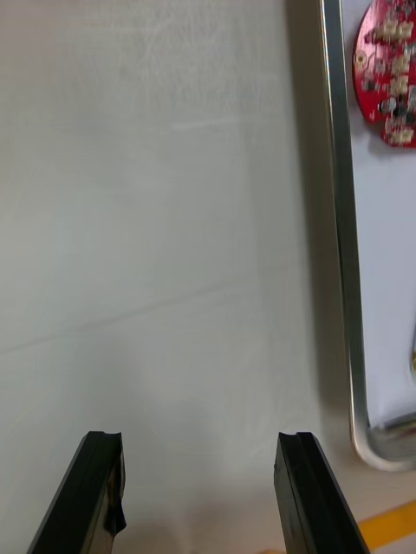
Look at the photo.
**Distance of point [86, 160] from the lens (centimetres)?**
18.4 cm from the camera.

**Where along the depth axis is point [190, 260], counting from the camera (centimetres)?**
I'd estimate 20.4 cm.

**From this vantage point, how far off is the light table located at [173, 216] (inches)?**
Its depth is about 7.8 in.

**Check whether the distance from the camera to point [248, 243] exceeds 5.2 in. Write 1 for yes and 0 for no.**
1

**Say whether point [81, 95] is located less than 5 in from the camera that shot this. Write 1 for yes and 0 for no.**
0

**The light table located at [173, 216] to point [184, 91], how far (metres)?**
Estimated: 0.069 m.

